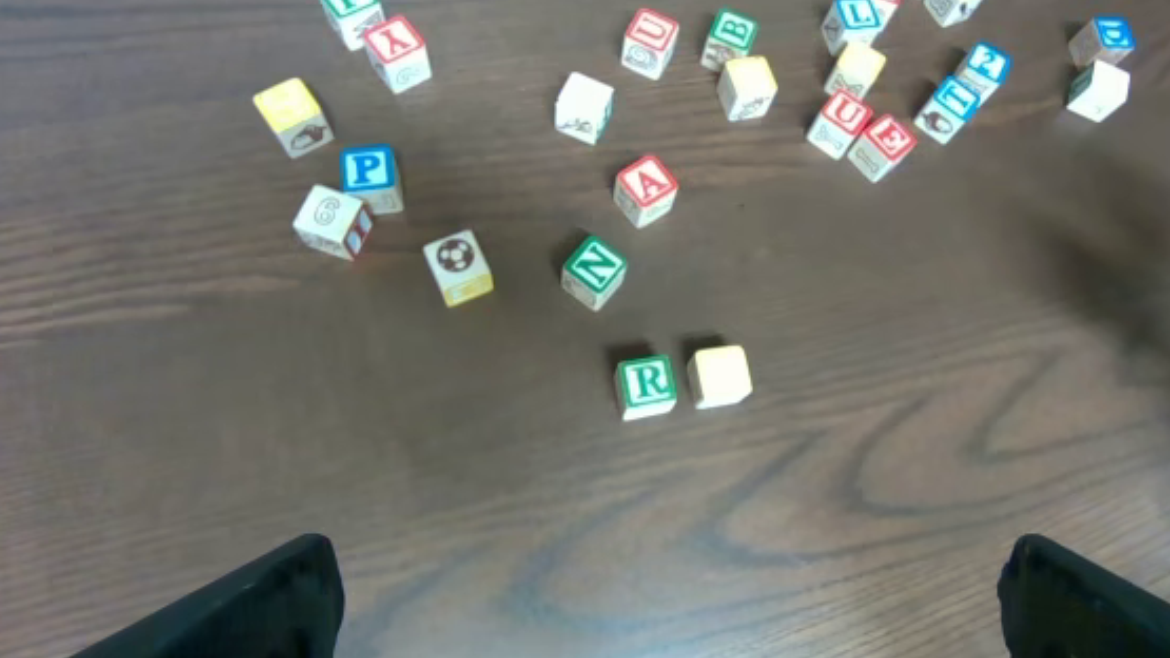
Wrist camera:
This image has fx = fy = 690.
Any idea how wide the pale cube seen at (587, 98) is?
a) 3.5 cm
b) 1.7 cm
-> a
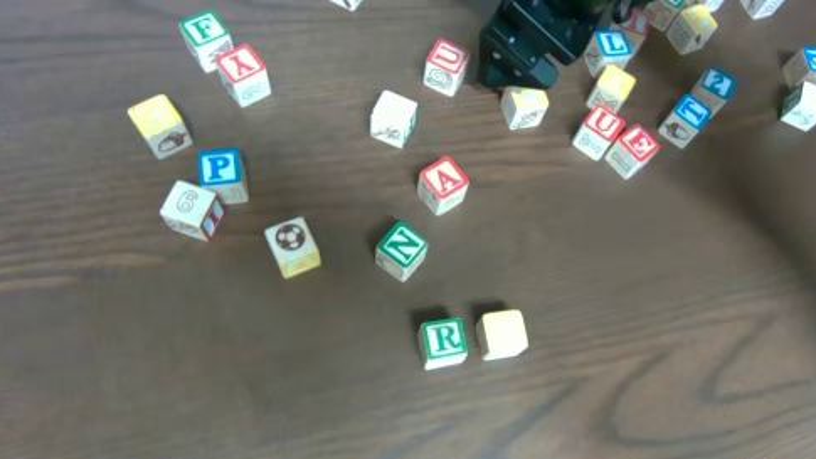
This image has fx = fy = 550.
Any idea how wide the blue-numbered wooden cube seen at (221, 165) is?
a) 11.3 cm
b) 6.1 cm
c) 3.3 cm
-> c
